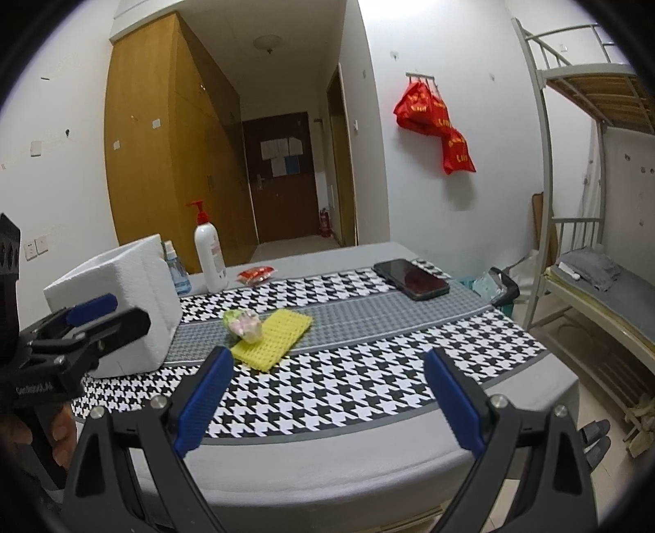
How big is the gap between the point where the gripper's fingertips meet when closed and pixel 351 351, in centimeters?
17.9

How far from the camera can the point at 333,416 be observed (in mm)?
212

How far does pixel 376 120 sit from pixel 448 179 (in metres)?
0.584

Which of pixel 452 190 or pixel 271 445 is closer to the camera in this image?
pixel 271 445

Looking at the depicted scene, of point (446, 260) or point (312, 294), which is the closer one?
point (312, 294)

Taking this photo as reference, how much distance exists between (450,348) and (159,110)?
187.1 centimetres

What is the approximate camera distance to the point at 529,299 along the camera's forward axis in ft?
3.481

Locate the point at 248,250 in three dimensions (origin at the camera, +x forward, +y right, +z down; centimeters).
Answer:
(323.9, -106.8, -38.3)

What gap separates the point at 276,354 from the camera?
11.42 inches

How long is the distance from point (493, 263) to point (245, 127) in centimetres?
383.8

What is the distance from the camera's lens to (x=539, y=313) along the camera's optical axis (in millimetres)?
1210

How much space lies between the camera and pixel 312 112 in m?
3.341

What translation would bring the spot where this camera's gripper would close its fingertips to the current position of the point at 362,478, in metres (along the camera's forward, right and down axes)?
(0.018, 0.025, 0.117)

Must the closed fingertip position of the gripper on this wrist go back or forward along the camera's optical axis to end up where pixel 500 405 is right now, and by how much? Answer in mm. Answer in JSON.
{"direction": "back", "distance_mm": 67}

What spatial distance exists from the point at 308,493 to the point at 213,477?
0.274 ft

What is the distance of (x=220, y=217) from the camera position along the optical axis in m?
2.216

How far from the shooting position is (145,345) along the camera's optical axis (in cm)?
26.0

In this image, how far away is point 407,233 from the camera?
148.2 cm

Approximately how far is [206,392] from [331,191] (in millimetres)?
3550

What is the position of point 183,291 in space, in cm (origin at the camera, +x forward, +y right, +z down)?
(52.8, -34.4, 3.0)

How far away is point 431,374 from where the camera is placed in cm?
10.2

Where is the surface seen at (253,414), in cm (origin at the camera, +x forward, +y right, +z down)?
(21.8, -7.5, 13.5)

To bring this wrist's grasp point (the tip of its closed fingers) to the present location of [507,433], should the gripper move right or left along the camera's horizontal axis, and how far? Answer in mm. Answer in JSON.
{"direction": "right", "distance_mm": 52}

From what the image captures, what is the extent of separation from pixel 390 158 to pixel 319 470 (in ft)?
4.806

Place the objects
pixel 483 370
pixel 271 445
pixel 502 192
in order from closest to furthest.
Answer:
pixel 271 445 < pixel 483 370 < pixel 502 192

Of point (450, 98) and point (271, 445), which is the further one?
point (450, 98)

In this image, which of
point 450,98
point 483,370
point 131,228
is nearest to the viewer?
point 483,370
